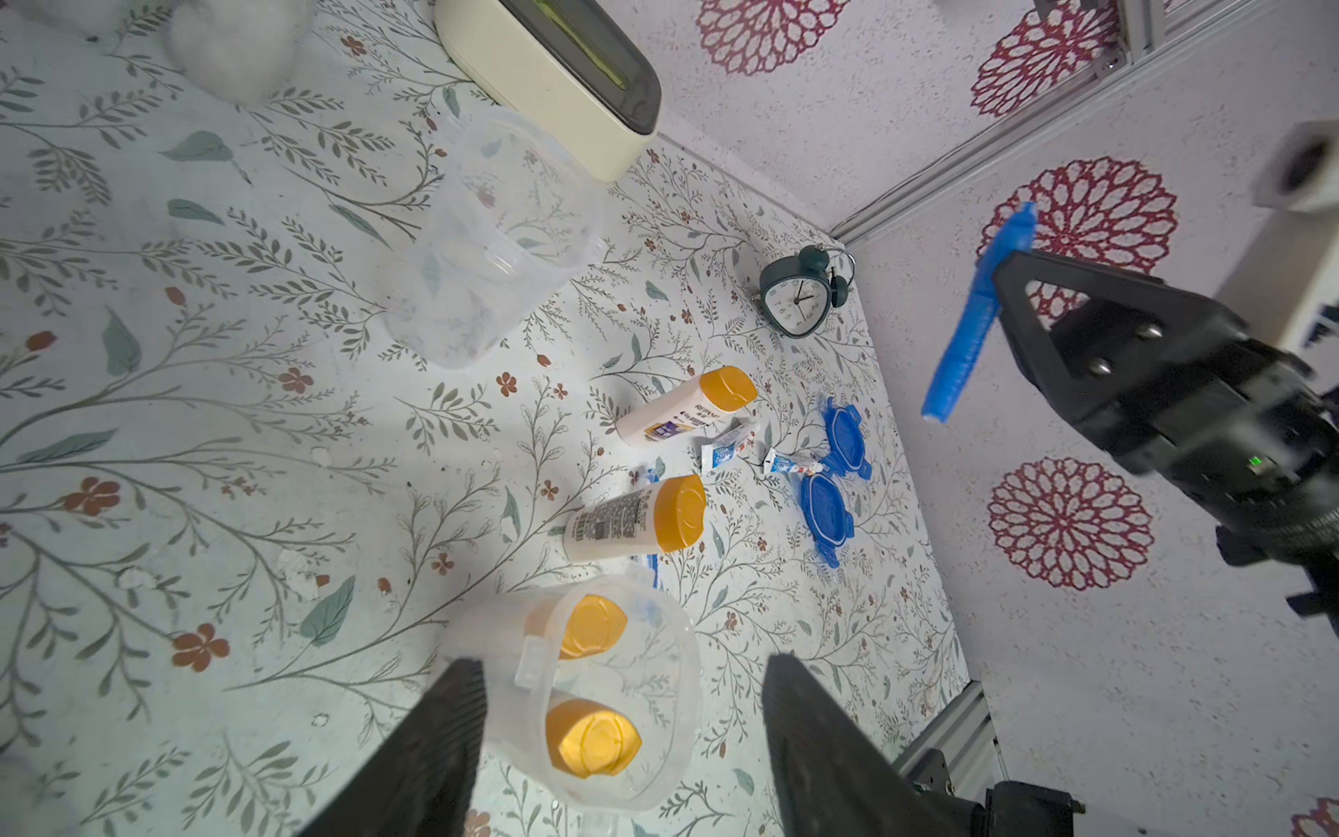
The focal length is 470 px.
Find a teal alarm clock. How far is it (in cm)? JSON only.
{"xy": [796, 296], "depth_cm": 58.5}
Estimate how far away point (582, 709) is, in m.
0.188
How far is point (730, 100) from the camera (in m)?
0.594
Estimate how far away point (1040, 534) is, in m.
0.678
